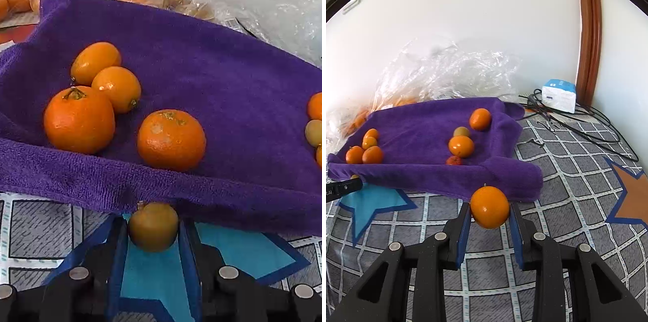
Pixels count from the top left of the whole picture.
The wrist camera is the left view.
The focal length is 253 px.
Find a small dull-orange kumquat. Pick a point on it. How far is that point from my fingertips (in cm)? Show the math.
Where the fingertips would meet: pixel (151, 226), depth: about 13.1 cm
Small dull-orange kumquat: pixel (154, 232), depth: about 11.5 cm
Forward = object depth - fingertip depth = 11.5 - 13.1 = -1.6 cm
Right of the fingertips: about 0.1 cm
Down from the fingertips: about -0.1 cm
Total distance = sqrt(forward^2 + right^2 + down^2) = sqrt((-1.6)^2 + 0.1^2 + (-0.1)^2) = 1.6 cm
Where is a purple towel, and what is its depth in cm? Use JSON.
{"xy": [197, 90], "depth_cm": 21.2}
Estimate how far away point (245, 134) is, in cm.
19.7
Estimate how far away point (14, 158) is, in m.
0.11
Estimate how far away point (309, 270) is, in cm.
14.4
